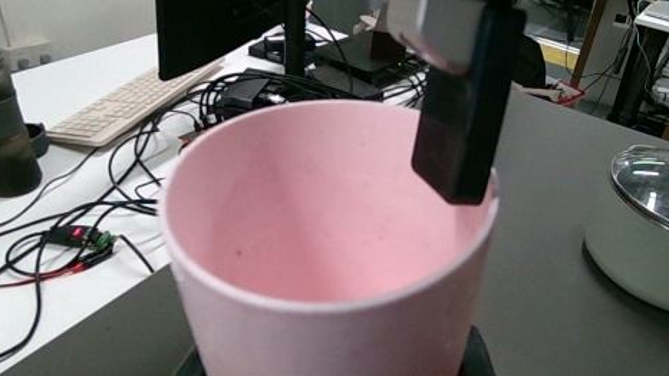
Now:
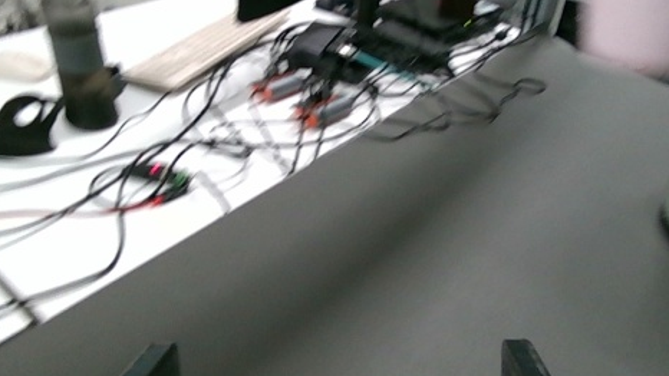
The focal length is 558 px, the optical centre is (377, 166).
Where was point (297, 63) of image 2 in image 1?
[227, 114]
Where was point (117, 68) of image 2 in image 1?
[39, 128]
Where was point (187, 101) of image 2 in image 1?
[113, 158]
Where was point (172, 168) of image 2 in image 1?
[95, 231]
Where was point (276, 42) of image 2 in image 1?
[205, 93]
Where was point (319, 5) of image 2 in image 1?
[252, 52]
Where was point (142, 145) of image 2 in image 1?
[65, 208]
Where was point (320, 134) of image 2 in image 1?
hidden
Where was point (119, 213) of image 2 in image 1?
[37, 281]
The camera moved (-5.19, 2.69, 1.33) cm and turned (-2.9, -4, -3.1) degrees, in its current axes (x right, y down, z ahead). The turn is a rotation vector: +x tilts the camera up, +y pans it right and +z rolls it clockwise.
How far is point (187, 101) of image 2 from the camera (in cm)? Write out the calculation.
Match in image 1: (113, 158)
Lens distortion: small
Corrected for the turn = (113, 158) rotated by (2.9, 4, 3.1) degrees = (160, 118)
Parallax in x = 160 - 187 = -27 px
Pixels from centre = 160 - 377 = -217 px
Depth = (focal length * move right - pixels from centre * move ahead) / parallax = (558 * (-5.19) - (-217) * 1.33) / (-27) = (-2896.02 - (-288.61)) / (-27) = -2607.41 / (-27) = 96.6 cm
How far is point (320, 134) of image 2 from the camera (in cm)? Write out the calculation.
Match in image 1: hidden, so can't triangulate
Depth by eye ~ 90.5 cm
